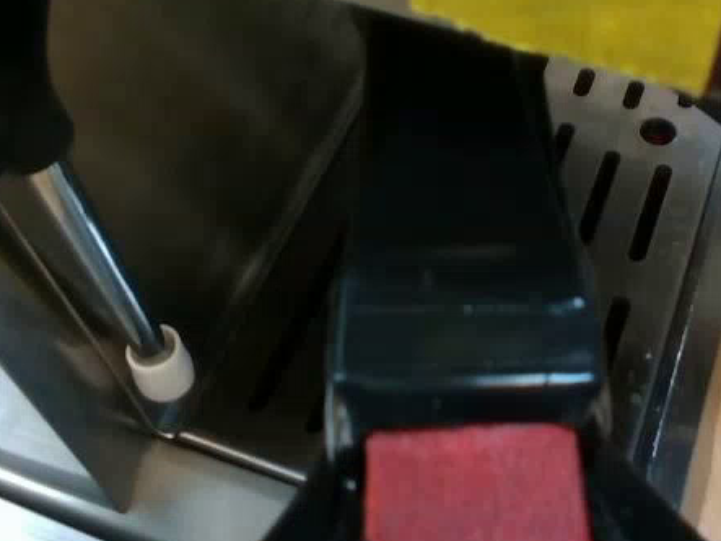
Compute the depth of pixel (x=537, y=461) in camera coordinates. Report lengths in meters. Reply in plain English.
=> Seen from the camera, pixel (x=537, y=461) lies at a depth of 0.096 meters.
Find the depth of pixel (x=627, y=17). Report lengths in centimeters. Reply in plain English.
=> Seen from the camera, pixel (x=627, y=17) lies at a depth of 7.9 centimeters.
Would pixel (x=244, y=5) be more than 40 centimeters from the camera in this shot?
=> No
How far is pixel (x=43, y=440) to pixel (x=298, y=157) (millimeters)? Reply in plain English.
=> The estimated distance from pixel (x=298, y=157) to pixel (x=43, y=440) is 103 millimeters.
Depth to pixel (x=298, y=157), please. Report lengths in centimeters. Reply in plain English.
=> Pixel (x=298, y=157) lies at roughly 28.7 centimeters from the camera.
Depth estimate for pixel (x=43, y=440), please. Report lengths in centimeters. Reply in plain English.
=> Seen from the camera, pixel (x=43, y=440) lies at a depth of 25.7 centimeters.
